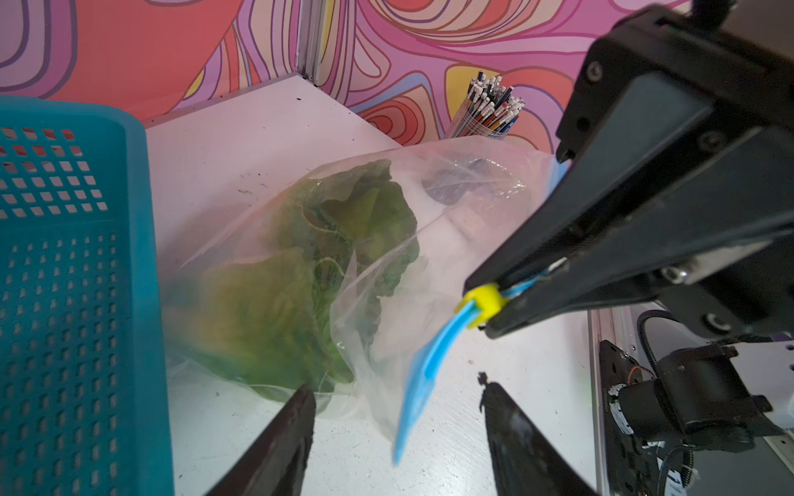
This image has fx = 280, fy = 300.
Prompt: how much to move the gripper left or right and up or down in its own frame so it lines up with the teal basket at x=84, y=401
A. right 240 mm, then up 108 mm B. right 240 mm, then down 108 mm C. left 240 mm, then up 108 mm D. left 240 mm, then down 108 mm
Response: D

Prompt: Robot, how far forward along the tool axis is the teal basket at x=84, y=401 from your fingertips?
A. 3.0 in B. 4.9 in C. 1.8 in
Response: A

